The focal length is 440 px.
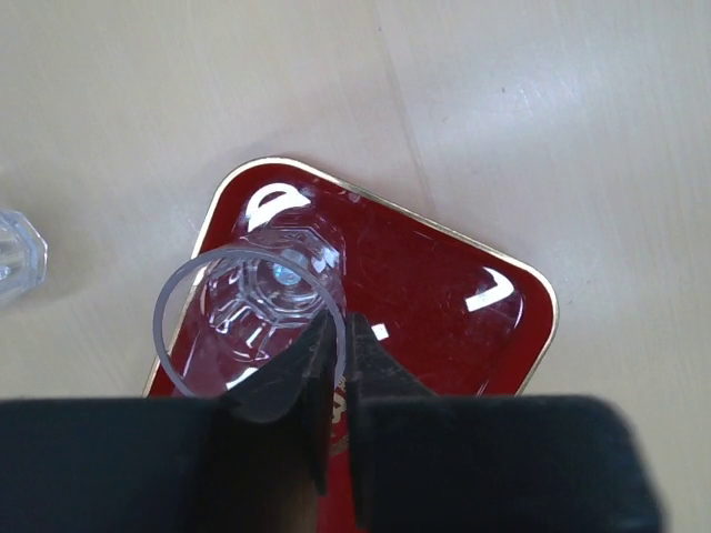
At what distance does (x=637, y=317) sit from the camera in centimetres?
22.2

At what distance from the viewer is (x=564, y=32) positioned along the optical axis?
18.9 cm

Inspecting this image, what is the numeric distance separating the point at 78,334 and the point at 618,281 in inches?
10.83

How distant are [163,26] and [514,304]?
204 mm

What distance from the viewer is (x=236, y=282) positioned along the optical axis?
19.3 centimetres

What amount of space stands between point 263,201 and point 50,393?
156mm

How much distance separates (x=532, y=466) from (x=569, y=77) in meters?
0.21

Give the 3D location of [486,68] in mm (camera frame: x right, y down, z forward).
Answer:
(57, -91, 192)

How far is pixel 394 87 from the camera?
194 mm

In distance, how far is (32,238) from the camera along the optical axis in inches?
8.16

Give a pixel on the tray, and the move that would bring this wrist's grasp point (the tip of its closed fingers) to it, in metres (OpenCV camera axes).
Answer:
(444, 300), offset (0.048, -0.003, 0.065)

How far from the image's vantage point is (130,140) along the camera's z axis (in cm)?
19.7

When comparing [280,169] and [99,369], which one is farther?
[99,369]

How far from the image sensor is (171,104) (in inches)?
7.64

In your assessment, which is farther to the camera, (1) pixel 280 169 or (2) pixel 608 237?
(2) pixel 608 237

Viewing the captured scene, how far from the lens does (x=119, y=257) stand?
21.0cm

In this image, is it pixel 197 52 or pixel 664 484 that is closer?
pixel 197 52

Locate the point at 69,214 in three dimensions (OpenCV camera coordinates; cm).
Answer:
(-13.8, -2.8, 20.5)
